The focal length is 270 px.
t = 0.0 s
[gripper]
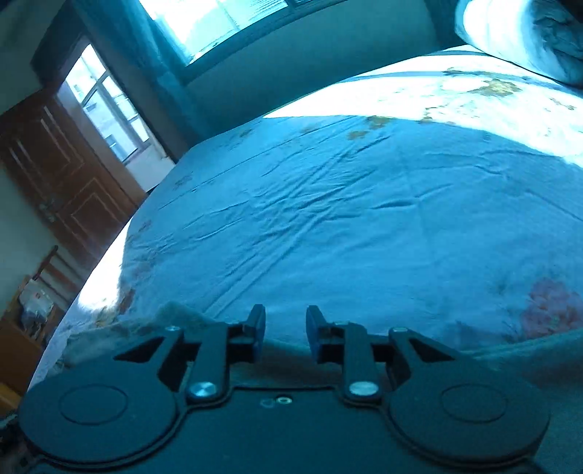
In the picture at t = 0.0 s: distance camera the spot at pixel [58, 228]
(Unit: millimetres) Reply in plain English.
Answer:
Looking through the camera, the spot at pixel [58, 228] is about 1587 mm away.
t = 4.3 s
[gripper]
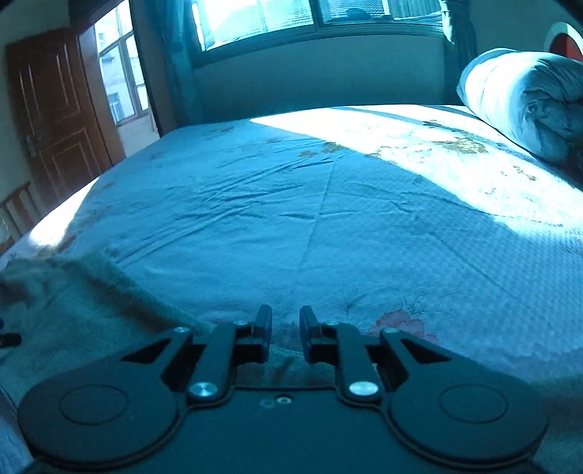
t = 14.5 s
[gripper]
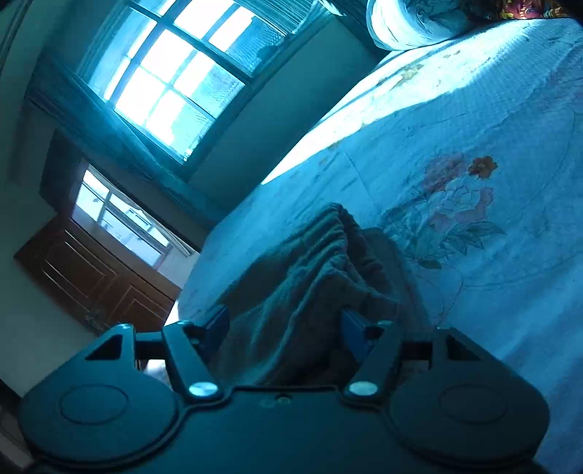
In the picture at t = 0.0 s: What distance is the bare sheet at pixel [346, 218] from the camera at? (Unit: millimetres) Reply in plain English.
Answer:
The camera's distance to the bare sheet at pixel [346, 218] comes out to 306 mm.
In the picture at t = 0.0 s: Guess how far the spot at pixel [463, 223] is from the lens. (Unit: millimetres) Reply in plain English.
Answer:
The camera is separated from the spot at pixel [463, 223] by 214 mm.
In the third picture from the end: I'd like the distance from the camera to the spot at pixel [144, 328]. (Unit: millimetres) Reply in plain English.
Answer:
From where the picture was taken, the spot at pixel [144, 328] is about 317 mm away.
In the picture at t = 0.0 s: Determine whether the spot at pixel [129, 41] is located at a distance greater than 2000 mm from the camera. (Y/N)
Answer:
N
